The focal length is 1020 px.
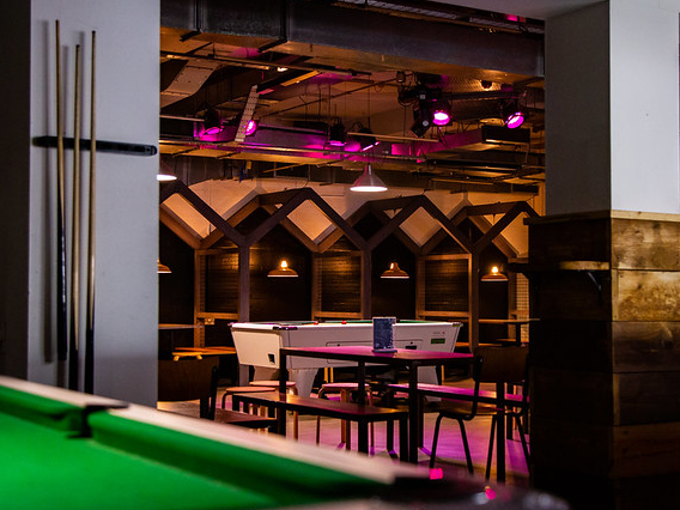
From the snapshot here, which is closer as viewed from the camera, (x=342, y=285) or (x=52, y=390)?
(x=52, y=390)

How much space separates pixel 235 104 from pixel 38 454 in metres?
10.1

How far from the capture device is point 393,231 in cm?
1529

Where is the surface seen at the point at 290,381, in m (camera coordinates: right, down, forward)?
(-0.53, 1.34, 10.79)

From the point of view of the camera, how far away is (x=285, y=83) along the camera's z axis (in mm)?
9277

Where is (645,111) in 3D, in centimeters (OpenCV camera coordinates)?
(172, -80, 565)

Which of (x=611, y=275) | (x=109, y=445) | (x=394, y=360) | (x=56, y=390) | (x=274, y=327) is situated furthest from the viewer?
(x=274, y=327)

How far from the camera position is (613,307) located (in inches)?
207

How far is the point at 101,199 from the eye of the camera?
429 centimetres

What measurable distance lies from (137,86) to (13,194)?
70cm

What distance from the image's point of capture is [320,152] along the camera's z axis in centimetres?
1188

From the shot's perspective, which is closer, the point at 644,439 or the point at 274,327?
the point at 644,439

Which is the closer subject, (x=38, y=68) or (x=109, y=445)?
(x=109, y=445)

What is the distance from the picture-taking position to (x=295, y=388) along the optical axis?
9963mm

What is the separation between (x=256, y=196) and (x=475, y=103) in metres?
4.19

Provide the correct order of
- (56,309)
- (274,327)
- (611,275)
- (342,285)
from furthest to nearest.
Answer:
(342,285) > (274,327) > (611,275) > (56,309)

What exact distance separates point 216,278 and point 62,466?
1266cm

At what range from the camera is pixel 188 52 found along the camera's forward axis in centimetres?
708

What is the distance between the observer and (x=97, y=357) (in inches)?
168

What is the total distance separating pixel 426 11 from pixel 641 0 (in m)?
1.89

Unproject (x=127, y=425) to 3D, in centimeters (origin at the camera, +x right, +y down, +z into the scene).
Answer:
(-47, 38, 227)

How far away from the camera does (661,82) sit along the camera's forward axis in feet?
18.8

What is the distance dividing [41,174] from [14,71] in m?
0.52
